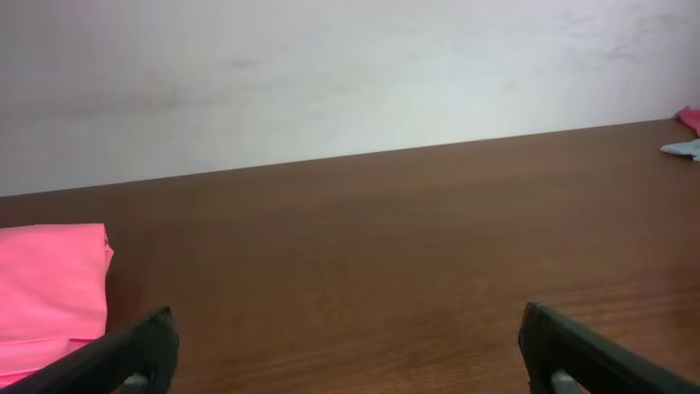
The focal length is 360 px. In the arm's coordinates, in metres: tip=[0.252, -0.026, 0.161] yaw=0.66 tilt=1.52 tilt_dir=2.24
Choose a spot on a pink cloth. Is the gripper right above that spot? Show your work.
Pink cloth: at (55, 255)
Spot straight below the gripper: below the picture
Error right in the picture ≈ -0.277 m
Error up in the picture ≈ 0.186 m
Picture right, in the arm's axes = (cos(yaw), sin(yaw)) = (cos(0.66), sin(0.66)) = (0.790, 0.613)
Picture up, in the arm's axes = (-sin(yaw), cos(yaw)) = (-0.613, 0.790)
Move = error right · picture right + error up · picture up = -0.277 · (0.790, 0.613) + 0.186 · (-0.613, 0.790) = (-0.333, -0.023) m
Goal = tip + move = (0.252, -0.026) + (-0.333, -0.023) = (-0.081, -0.049) m
Length of the move = √((-0.333)² + (-0.023)²) = 0.334 m
Lined up (within 0.02 m)? 0.334 ≥ 0.02, so no
